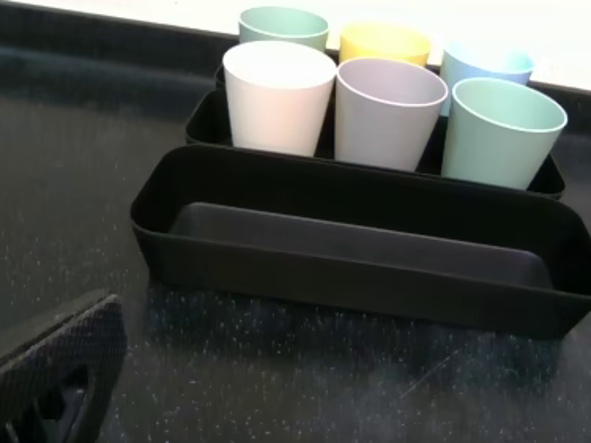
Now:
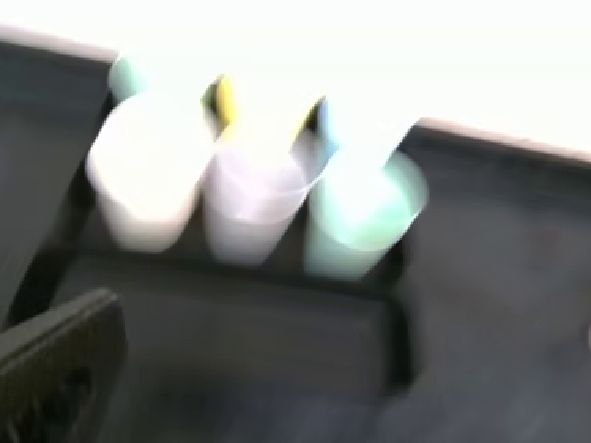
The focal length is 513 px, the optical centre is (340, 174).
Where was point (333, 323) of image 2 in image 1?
[488, 243]
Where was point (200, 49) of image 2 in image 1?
[319, 16]
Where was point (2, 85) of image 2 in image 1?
[136, 68]
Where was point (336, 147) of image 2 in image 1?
[468, 66]
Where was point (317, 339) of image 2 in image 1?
[474, 255]
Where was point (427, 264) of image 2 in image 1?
[582, 203]
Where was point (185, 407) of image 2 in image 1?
[333, 303]
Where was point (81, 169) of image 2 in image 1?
[208, 118]
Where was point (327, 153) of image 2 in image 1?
[459, 71]
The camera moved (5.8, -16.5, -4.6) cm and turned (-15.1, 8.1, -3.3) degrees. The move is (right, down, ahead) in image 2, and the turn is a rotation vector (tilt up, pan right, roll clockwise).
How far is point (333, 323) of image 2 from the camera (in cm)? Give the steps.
Same point in image 1: (488, 243)
Lens distortion: small
Corrected for the turn = (488, 243) rotated by (15.1, -8.1, 3.3) degrees = (411, 113)
Shift in y = 113 - 323 = -210 px
Pixels from centre = 113 - 174 = -61 px
Depth = (focal length * move down - pixels from centre * move ahead) / shift = (513 * (-16.5) - (-61) * (-4.6)) / (-210) = (-8464.5 - 280.6) / (-210) = -8745.1 / (-210) = 41.6 cm
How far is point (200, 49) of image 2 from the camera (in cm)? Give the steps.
Same point in image 1: (319, 16)
Lens distortion: small
Corrected for the turn = (319, 16) rotated by (15.1, -8.1, 3.3) degrees = (252, -157)
Shift in y = -157 - 49 = -206 px
Pixels from centre = -157 - 174 = -331 px
Depth = (focal length * move down - pixels from centre * move ahead) / shift = (513 * (-16.5) - (-331) * (-4.6)) / (-206) = (-8464.5 - 1522.6) / (-206) = -9987.1 / (-206) = 48.5 cm
